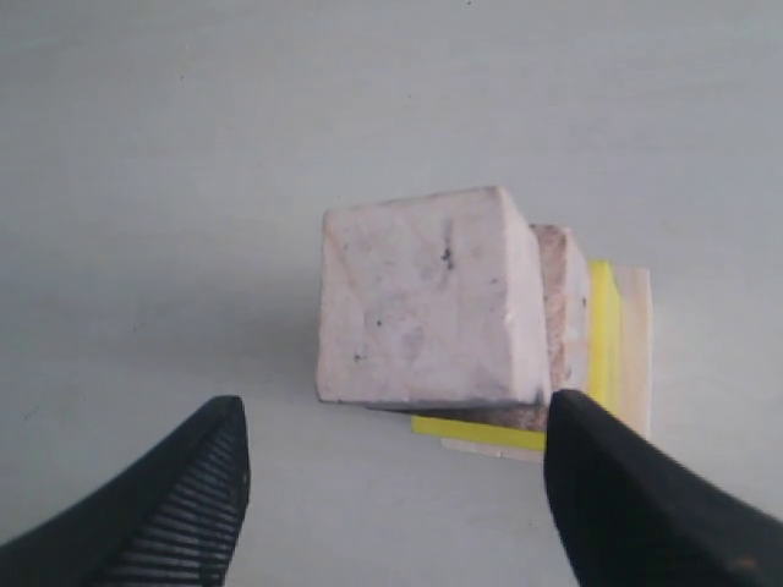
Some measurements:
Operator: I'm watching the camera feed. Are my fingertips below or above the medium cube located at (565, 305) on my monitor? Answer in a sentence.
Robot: In the frame, the fingertips are below the medium cube located at (565, 305).
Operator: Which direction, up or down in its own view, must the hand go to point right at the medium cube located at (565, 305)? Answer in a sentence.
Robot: To be aimed dead at the medium cube located at (565, 305), I should move in my camera view up.
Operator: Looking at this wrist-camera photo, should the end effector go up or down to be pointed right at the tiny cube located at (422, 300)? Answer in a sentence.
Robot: Pointing the TCP at the tiny cube located at (422, 300) means moving it in the image up.
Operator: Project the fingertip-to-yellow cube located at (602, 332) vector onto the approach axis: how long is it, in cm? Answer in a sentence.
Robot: The forward offset of the yellow cube located at (602, 332) from the gripper's fingertips along the gripper's pointing direction is 6.7 cm.
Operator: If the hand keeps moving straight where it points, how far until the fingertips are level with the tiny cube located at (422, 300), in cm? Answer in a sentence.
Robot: Projected onto the approach axis, the distance from the fingertips to the tiny cube located at (422, 300) comes to 0.5 cm.
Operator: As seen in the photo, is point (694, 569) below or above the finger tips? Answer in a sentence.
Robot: In the photo, point (694, 569) is below the finger tips.
